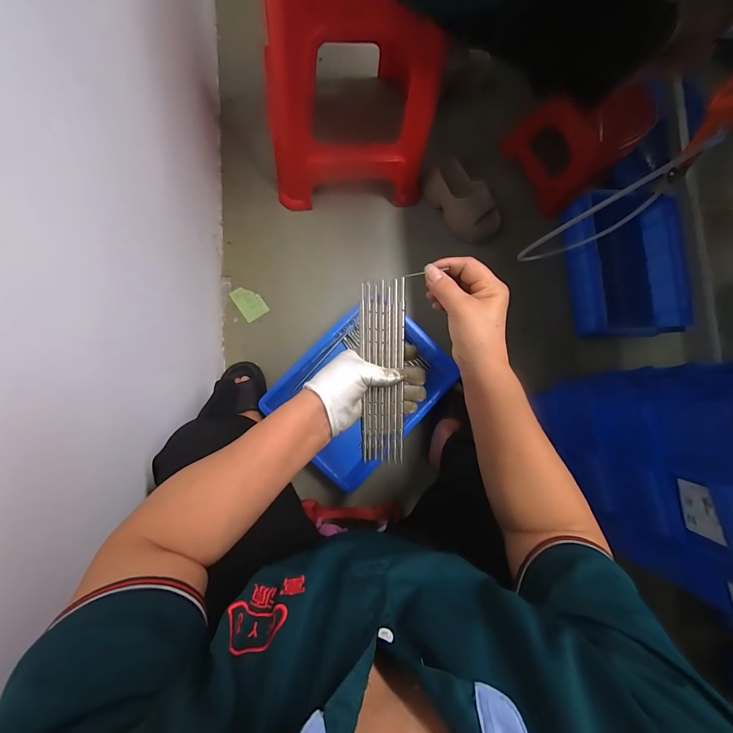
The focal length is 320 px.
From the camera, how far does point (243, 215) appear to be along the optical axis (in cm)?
82.7

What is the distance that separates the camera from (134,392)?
0.456 meters

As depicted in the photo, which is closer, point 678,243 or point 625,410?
point 625,410

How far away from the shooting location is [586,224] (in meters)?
0.853

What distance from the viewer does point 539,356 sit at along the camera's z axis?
1.065 metres

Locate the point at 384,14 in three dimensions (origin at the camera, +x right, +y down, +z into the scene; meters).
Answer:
(0.027, -0.545, 0.489)

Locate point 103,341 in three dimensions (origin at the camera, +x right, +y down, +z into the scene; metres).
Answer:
(-0.336, -0.032, 0.403)

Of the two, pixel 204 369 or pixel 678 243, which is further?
pixel 678 243

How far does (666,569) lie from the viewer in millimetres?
515

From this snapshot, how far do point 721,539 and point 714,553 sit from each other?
3.1 centimetres

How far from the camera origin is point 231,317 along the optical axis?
817 mm

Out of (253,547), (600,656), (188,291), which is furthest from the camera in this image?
(188,291)

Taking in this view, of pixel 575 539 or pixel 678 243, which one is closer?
pixel 575 539

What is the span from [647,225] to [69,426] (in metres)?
1.462

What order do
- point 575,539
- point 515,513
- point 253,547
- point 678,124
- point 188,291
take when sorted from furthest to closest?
point 678,124, point 188,291, point 253,547, point 515,513, point 575,539

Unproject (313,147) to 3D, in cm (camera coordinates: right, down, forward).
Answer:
(-11.5, -47.3, 68.3)

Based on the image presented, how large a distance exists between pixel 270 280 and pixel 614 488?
0.885 m

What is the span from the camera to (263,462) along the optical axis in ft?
0.997

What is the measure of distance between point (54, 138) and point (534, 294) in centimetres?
116.6

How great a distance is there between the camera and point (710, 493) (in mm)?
418

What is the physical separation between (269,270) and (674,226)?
3.869ft

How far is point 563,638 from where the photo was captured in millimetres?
199

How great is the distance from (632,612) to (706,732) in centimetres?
8.4
